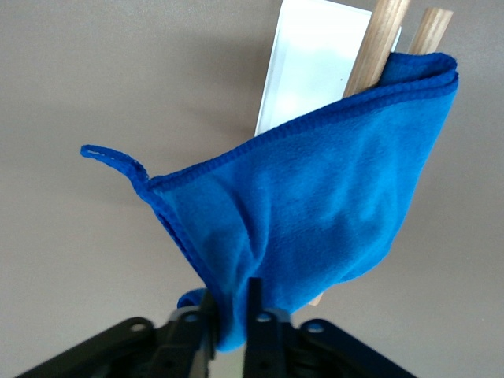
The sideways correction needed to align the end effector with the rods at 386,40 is 75 mm to the right.
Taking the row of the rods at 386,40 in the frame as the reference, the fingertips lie below it.
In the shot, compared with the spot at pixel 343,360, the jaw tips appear higher.
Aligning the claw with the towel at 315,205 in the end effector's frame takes 40 mm to the right and 57 mm up.
